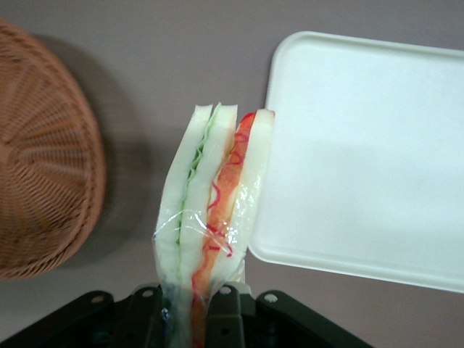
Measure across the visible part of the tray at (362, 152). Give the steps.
Actual size ~ 27.7 cm
Opposite edges: (355, 276), (384, 42)
Size in the image = sqrt((384 - 355)**2 + (276 - 42)**2) = 236 px
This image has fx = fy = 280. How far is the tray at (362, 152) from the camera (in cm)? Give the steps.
Depth = focal length * actual size / size in the image = 280 * 27.7 / 236 = 32.9 cm
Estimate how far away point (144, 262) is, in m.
0.380
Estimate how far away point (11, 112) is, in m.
0.329
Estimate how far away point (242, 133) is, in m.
0.142
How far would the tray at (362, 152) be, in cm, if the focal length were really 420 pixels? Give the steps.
Depth = focal length * actual size / size in the image = 420 * 27.7 / 236 = 49.3 cm
